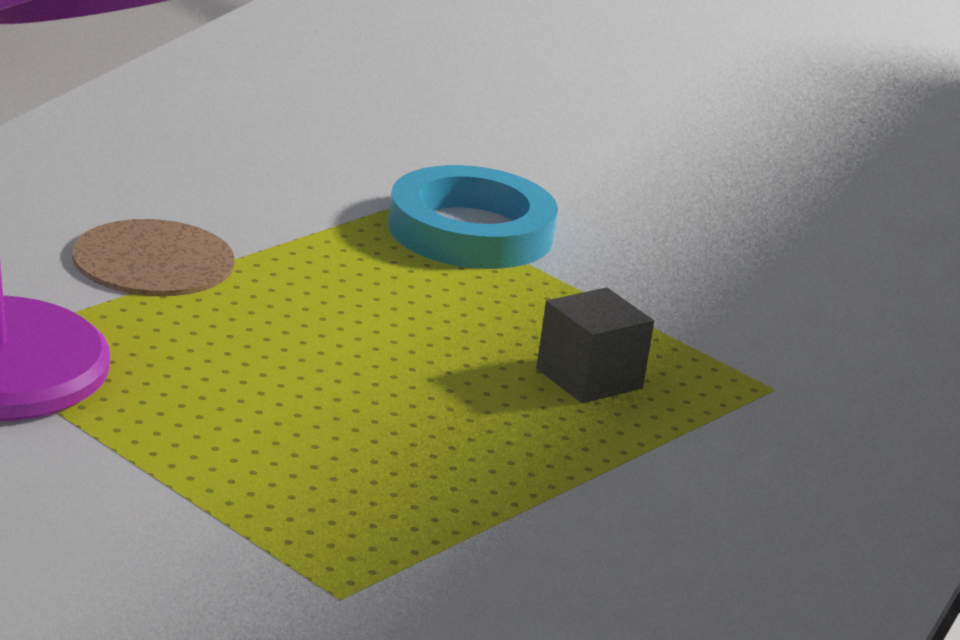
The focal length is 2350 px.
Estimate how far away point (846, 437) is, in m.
1.417
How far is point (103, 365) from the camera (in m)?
1.360
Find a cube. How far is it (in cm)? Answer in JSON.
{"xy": [594, 344], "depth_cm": 139.8}
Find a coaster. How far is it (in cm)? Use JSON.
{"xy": [153, 257], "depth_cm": 151.3}
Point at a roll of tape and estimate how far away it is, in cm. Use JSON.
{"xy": [469, 237], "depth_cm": 155.2}
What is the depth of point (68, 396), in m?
1.329
